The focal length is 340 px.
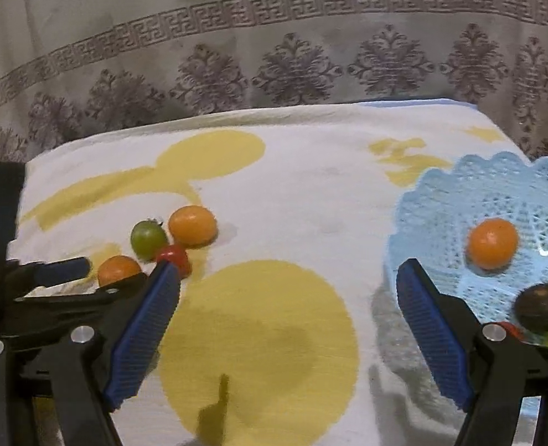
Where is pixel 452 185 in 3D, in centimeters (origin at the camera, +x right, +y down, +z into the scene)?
(13.5, -2.5, 23.2)

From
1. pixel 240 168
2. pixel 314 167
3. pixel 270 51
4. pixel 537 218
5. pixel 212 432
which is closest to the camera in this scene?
pixel 212 432

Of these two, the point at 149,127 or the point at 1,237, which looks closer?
the point at 1,237

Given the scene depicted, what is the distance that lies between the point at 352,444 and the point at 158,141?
0.471 m

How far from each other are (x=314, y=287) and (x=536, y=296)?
154mm

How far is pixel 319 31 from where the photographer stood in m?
0.464

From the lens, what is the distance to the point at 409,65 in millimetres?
481

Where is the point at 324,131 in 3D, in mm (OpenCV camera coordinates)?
(64, -115, 420)

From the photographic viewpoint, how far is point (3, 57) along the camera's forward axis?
0.439m

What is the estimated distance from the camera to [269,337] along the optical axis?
0.721 ft

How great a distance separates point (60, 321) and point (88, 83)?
22.03 inches

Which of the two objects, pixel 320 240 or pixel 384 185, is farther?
pixel 384 185

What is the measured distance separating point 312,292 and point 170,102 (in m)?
0.460

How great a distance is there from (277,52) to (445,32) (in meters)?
0.279

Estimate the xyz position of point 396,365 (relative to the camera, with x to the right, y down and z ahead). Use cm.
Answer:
(7.1, 8.7, 18.2)

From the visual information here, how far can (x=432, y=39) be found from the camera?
44.2 centimetres

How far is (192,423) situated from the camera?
17.9cm

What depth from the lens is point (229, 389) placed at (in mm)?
195

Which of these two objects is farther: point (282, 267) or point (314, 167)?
point (314, 167)

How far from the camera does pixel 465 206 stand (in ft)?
0.767

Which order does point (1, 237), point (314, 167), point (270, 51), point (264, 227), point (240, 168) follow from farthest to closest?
point (270, 51)
point (240, 168)
point (314, 167)
point (264, 227)
point (1, 237)

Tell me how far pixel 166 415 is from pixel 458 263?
22.3 centimetres

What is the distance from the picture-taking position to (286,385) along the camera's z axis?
7.51 inches
